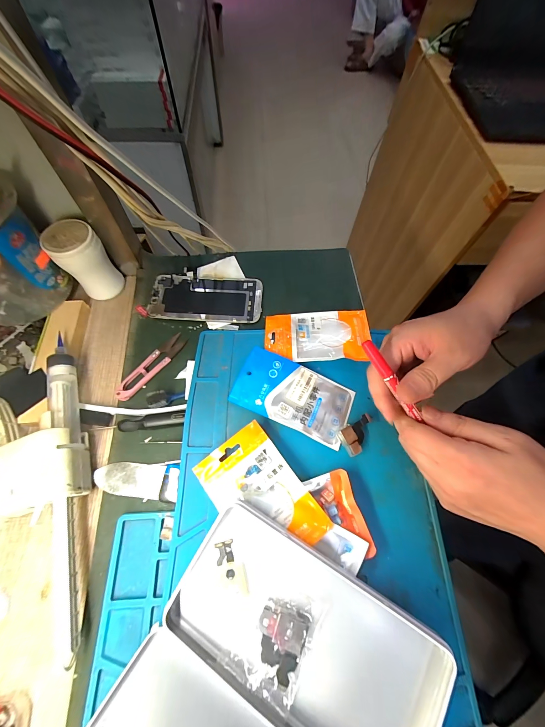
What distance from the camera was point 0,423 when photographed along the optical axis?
10.27 inches

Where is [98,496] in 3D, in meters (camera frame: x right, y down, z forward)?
(-0.171, 0.130, 0.268)

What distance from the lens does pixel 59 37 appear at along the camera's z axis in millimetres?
877

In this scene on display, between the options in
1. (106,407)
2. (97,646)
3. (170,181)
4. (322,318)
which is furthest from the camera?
(170,181)

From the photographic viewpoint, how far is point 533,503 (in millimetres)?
190

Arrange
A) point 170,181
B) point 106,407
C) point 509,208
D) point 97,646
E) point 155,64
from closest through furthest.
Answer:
point 97,646, point 106,407, point 509,208, point 155,64, point 170,181

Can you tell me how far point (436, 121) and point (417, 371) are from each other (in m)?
0.73

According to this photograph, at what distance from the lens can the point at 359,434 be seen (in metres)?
0.28

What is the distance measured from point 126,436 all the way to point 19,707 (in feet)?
0.67

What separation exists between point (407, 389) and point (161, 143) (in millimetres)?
950

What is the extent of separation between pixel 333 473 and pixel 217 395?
142mm

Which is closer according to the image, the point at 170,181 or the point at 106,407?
the point at 106,407

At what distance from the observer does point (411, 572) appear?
241mm

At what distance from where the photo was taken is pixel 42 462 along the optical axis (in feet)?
0.76

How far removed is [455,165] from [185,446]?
0.73m

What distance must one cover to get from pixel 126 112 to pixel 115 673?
3.466ft

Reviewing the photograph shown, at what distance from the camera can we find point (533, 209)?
285 mm

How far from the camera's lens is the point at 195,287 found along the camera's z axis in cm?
37.1

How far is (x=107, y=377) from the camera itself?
1.054ft

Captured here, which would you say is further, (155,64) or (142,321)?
(155,64)

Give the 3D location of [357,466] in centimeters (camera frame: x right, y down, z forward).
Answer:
(8.4, 10.3, 27.2)

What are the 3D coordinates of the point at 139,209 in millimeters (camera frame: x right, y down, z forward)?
(-117, -136, 240)

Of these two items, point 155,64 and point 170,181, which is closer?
point 155,64
